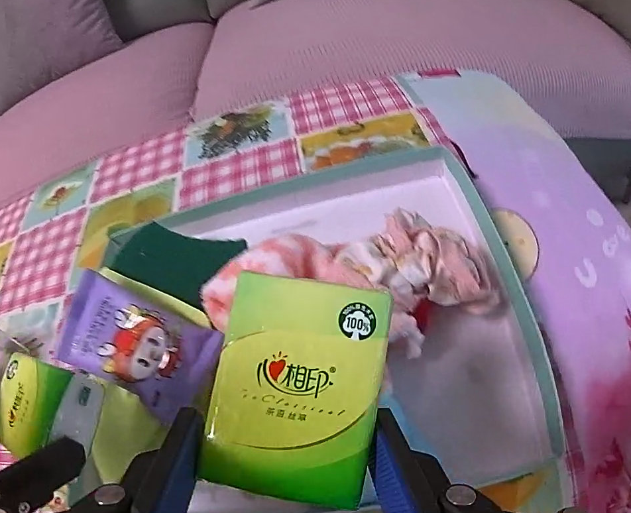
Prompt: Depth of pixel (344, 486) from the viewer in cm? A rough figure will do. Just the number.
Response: 10

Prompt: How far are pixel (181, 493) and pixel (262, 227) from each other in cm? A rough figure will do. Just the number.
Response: 26

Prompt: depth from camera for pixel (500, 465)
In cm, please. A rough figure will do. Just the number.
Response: 18

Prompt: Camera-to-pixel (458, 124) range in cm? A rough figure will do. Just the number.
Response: 36

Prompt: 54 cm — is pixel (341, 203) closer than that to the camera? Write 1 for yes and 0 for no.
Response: 1

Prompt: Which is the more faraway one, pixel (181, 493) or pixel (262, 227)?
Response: pixel (262, 227)

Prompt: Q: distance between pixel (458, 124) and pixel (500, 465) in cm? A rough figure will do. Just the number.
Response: 30

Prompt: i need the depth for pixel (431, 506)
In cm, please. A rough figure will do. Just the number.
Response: 7

